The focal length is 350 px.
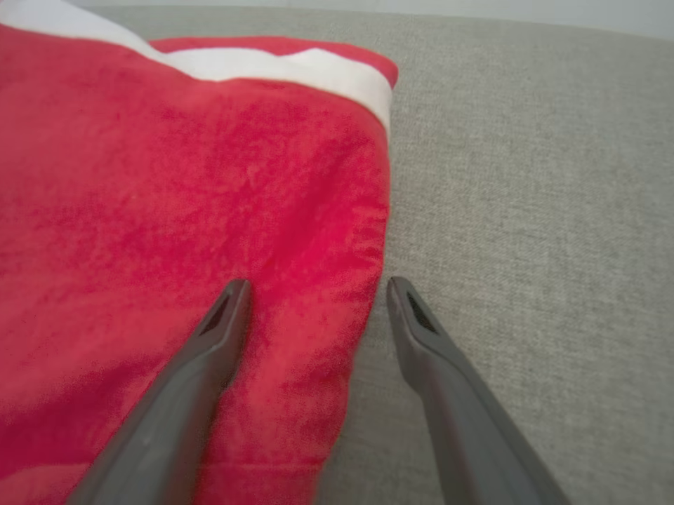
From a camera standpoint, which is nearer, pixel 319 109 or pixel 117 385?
pixel 117 385

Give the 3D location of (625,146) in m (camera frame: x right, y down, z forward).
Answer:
(0.114, -0.042, 0.137)

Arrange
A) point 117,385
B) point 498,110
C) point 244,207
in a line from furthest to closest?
point 498,110 → point 244,207 → point 117,385

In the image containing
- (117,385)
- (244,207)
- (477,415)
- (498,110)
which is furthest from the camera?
(498,110)

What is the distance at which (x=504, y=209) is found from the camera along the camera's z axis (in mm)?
122

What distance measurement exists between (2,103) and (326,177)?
10.8cm

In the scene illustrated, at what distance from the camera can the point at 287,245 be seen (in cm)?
10.6

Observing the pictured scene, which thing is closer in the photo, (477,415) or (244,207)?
(477,415)

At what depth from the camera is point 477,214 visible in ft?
0.399

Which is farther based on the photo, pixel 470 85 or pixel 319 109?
pixel 470 85

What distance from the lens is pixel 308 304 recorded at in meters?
0.095

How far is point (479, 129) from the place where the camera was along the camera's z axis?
0.148 metres

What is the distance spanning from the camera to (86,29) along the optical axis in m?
0.119

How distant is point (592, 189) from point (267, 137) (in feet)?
0.379

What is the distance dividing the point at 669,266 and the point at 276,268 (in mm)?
123

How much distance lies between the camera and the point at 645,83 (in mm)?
162

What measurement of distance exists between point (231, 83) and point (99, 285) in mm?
75

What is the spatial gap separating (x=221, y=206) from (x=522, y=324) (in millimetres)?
97

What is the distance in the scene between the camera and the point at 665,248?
0.357ft

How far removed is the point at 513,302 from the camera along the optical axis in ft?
0.336

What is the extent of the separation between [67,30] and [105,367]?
0.117 meters

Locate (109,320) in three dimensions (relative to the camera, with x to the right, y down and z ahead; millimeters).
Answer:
(-64, 19, 92)

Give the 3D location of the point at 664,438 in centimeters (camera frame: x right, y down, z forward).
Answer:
(8.3, 4.6, 8.0)
